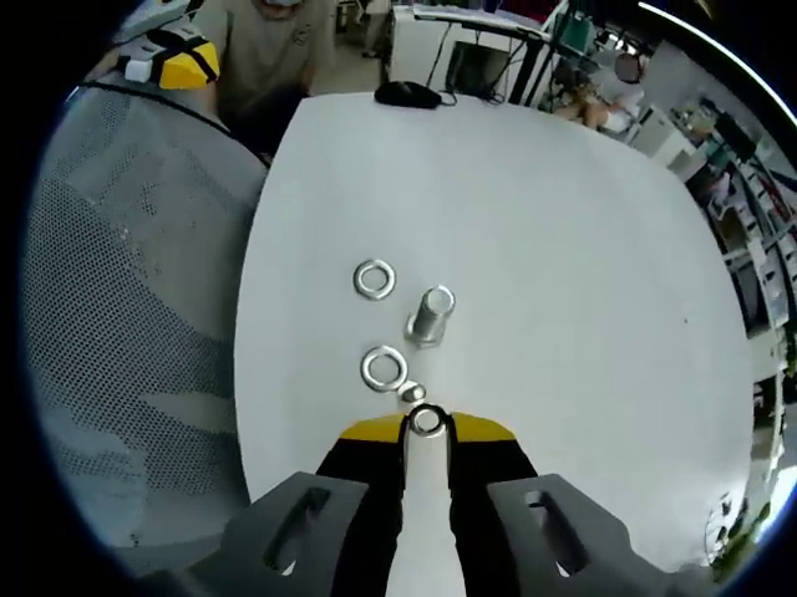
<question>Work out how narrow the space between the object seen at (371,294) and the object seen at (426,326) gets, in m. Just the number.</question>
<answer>0.03</answer>
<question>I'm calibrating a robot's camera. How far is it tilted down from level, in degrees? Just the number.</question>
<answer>67</answer>
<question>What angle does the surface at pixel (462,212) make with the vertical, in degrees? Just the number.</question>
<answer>90</answer>
